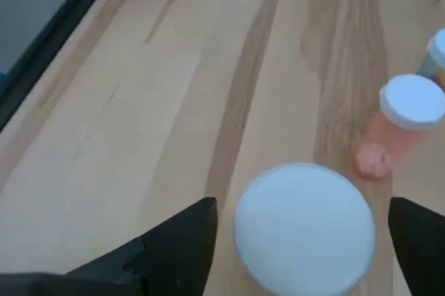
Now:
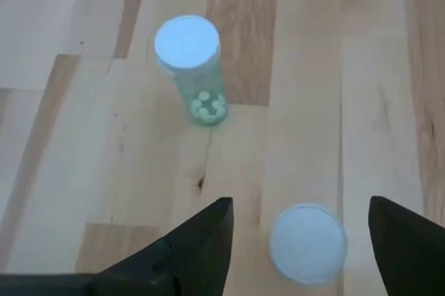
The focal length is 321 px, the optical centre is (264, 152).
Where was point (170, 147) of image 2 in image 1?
out of view
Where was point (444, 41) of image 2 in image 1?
out of view
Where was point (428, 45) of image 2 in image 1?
out of view
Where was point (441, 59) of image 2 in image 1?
out of view
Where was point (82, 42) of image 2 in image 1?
out of view
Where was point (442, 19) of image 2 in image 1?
out of view
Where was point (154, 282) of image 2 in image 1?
on the gripper
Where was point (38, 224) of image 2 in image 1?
out of view
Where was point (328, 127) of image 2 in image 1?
out of view
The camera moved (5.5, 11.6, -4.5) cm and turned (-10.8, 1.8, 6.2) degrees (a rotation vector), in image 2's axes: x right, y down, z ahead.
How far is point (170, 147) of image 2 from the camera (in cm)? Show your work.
In image 1: out of view, so can't triangulate
Depth by eye ≈ 17.8 cm
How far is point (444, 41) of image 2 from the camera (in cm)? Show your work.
In image 1: out of view, so can't triangulate
Depth by eye ≈ 20.6 cm
